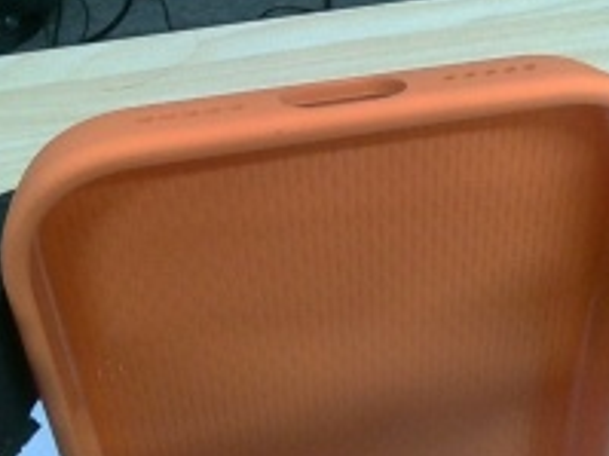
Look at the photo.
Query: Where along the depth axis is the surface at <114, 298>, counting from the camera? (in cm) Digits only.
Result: 7.7
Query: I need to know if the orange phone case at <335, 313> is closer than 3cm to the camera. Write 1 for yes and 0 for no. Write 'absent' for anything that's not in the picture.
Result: 0
